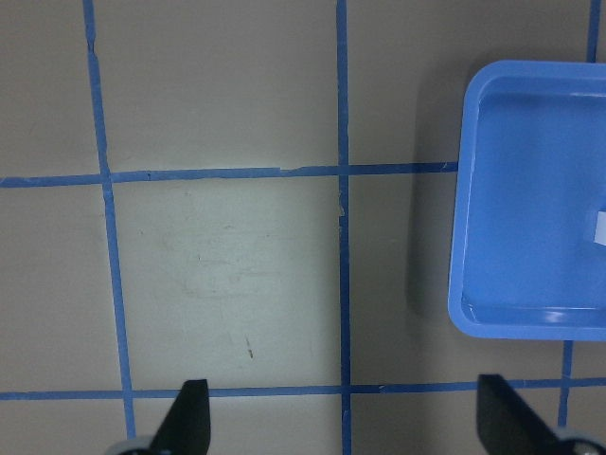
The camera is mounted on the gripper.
Compute the depth of the point at (x=259, y=258) in camera coordinates. -> approximately 45.7 cm
The point at (x=375, y=152) is how far from the camera? -> approximately 43.7 cm
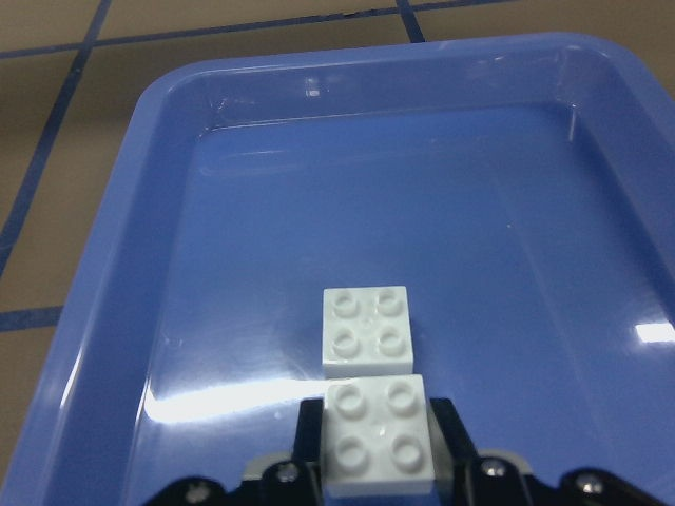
Compute the depth of the point at (x=566, y=216) in camera coordinates. -> approximately 23.1 cm
The point at (x=268, y=357) is how far from the camera? -> approximately 19.6 cm
